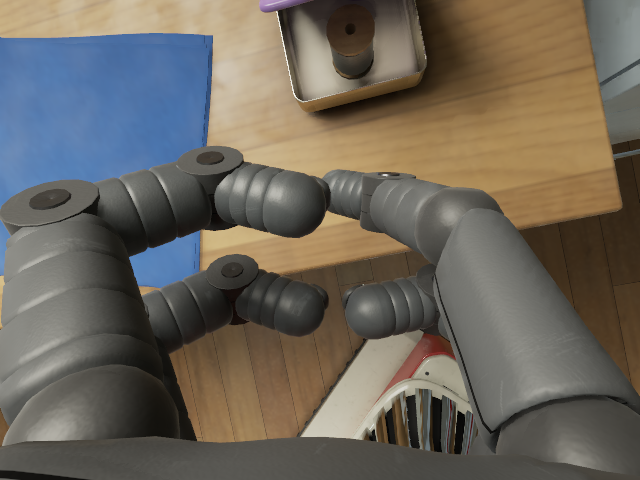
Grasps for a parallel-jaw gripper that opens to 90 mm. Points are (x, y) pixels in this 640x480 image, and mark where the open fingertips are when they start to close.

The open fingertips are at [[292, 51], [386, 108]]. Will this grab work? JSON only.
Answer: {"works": false, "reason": "blocked"}

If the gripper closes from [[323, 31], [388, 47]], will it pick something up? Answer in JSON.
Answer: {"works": true}

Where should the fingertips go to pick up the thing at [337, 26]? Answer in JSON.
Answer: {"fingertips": [[314, 57], [390, 46]]}

